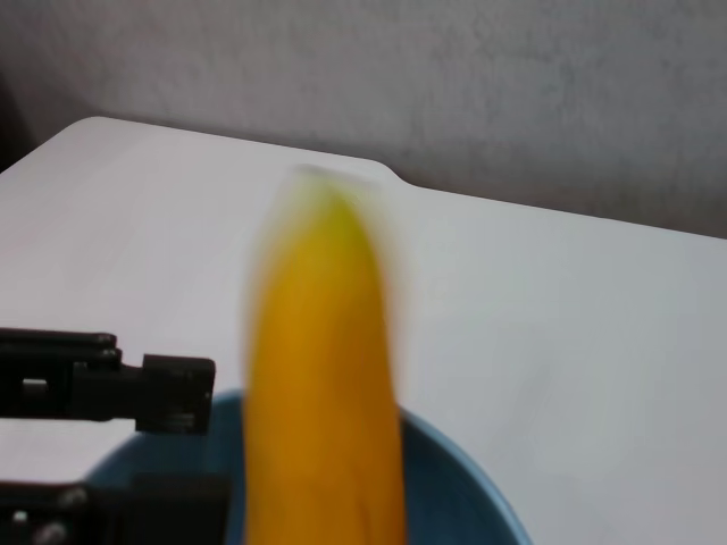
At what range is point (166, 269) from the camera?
0.54m

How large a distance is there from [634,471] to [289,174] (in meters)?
0.39

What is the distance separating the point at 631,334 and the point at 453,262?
0.13 m

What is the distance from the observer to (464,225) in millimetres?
504

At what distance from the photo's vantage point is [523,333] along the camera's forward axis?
1.355 feet

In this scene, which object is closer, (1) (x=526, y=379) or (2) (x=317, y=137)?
(1) (x=526, y=379)

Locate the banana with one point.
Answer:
(324, 376)

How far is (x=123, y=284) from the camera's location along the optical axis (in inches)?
20.94

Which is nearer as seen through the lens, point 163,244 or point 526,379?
point 526,379

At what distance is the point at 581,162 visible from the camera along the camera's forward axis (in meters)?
0.50

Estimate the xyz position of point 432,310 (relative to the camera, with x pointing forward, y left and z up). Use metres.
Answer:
(0.444, -0.039, -0.024)

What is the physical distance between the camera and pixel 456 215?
1.692ft

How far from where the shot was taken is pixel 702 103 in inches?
16.80

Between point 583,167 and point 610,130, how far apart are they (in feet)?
0.13

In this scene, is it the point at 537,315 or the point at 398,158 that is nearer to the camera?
the point at 537,315

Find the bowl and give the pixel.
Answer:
(454, 489)

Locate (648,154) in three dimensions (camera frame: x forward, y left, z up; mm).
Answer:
(469, -187, 81)

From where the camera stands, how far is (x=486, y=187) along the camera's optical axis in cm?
56.3

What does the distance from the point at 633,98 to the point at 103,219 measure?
44.1 cm
